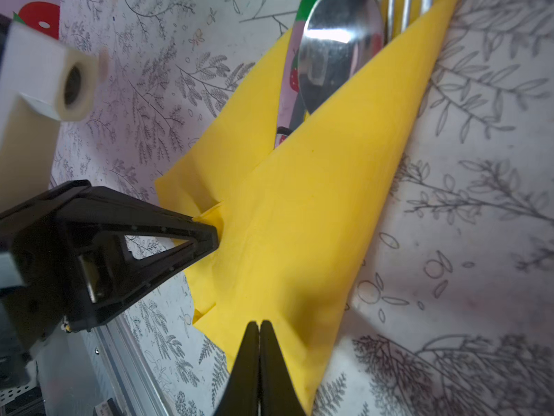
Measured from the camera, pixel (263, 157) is 12.6 centimeters away.
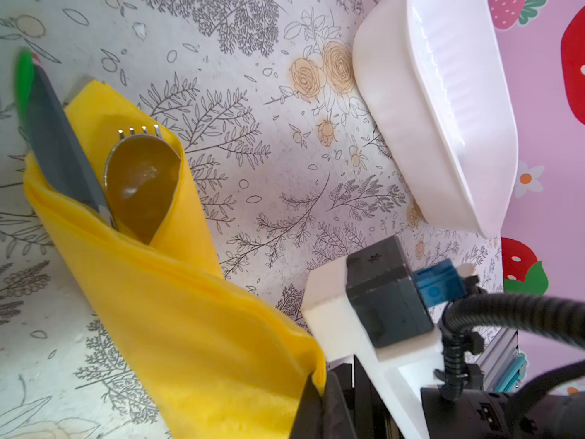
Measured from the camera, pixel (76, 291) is 13.6 centimeters away.
